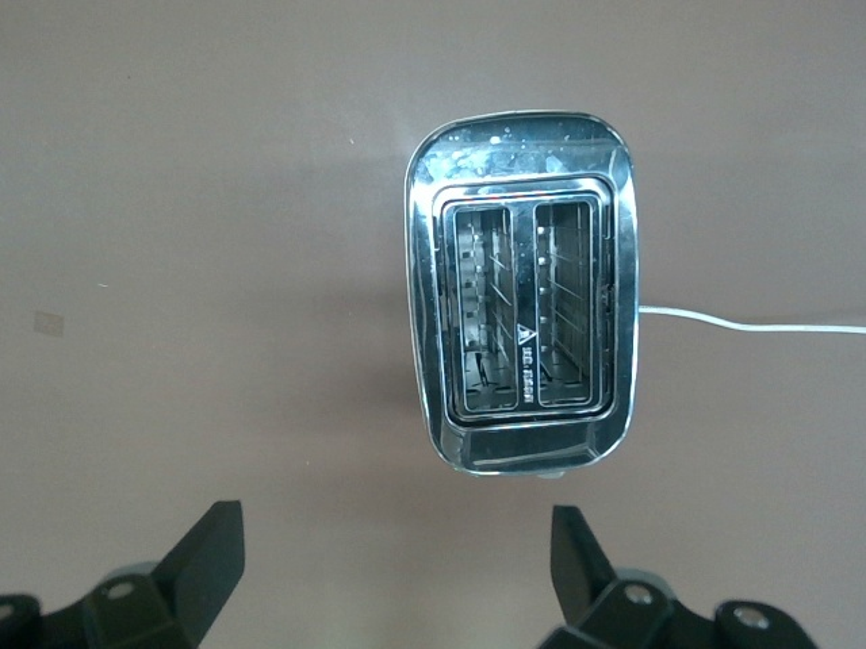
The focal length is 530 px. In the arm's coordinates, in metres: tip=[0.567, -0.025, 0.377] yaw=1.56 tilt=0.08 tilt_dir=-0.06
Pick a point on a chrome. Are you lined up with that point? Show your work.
Chrome: pixel (521, 229)
Spot straight below the gripper: (418, 355)
Offset right in the picture ≈ 0.070 m
Offset up in the picture ≈ 0.087 m
Picture right, in the arm's axes = (cos(yaw), sin(yaw)) = (cos(1.56), sin(1.56)) = (0.011, 1.000)
Picture up, in the arm's axes = (-sin(yaw), cos(yaw)) = (-1.000, 0.011)
Move = offset right · picture right + offset up · picture up = 0.070 · (0.011, 1.000) + 0.087 · (-1.000, 0.011) = (-0.086, 0.071) m
Target = tip + move = (0.567, -0.025) + (-0.086, 0.071) = (0.481, 0.046) m
Length of the move = √((-0.086)² + 0.071²) = 0.112 m
Lined up (within 0.02 m)? 0.112 ≥ 0.02, so no
